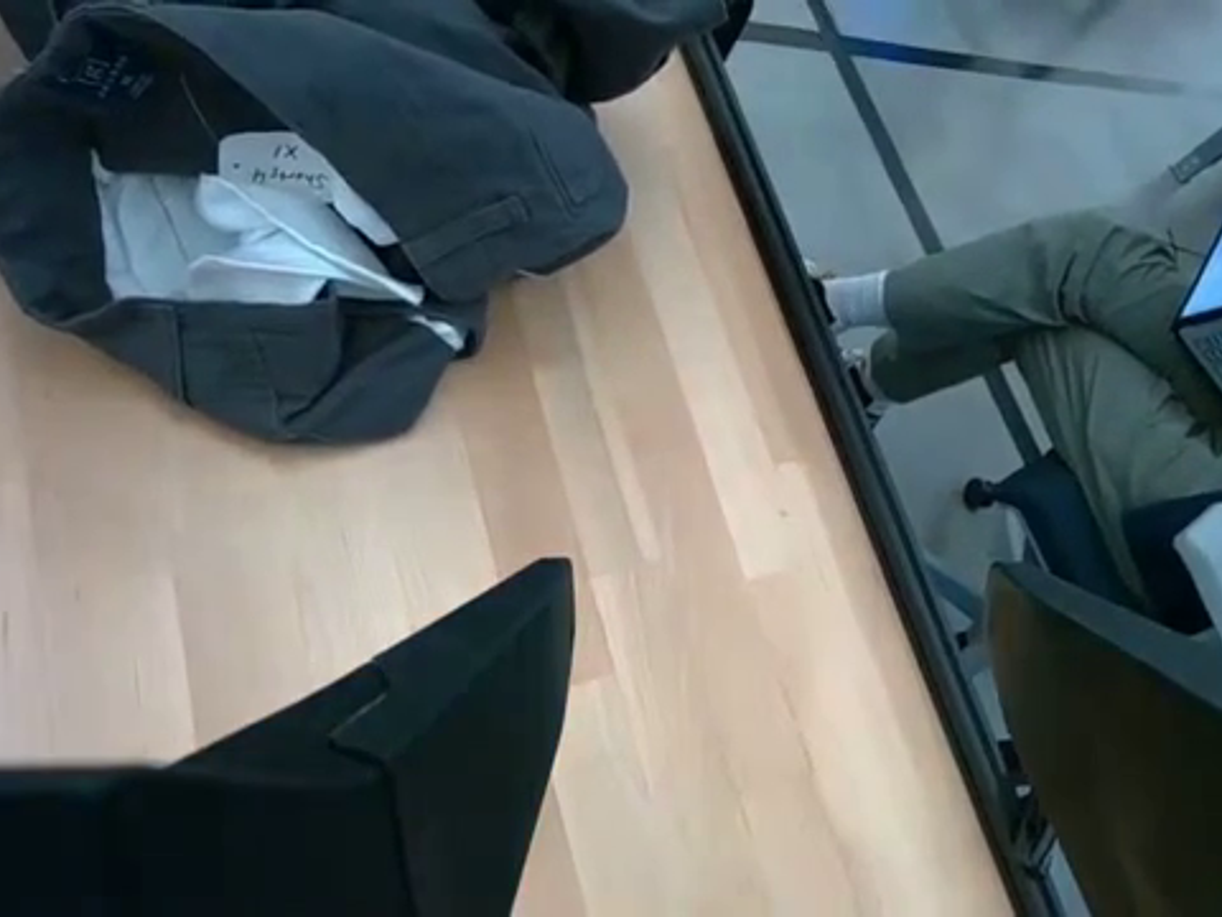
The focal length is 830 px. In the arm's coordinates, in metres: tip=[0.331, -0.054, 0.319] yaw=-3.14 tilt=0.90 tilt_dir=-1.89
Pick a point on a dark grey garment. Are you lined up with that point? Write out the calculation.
Dark grey garment: at (393, 77)
Where the gripper would land if it went straight down: (457, 808)
Offset right in the image ≈ -0.086 m
Offset up in the image ≈ 0.276 m
Image right, in the arm's axes = (cos(yaw), sin(yaw)) = (cos(-3.14), sin(-3.14)) = (-1.000, -0.002)
Image up, in the arm's axes = (-sin(yaw), cos(yaw)) = (0.002, -1.000)
Move = offset right × image right + offset up × image up = -0.086 × (-1.000, -0.002) + 0.276 × (0.002, -1.000) = (0.087, -0.276) m
Goal = tip + move = (0.331, -0.054) + (0.087, -0.276) = (0.418, -0.330) m
Length of the move = √(0.087² + (-0.276)²) = 0.289 m
Lined up (within 0.02 m)? 0.289 ≥ 0.02, so no
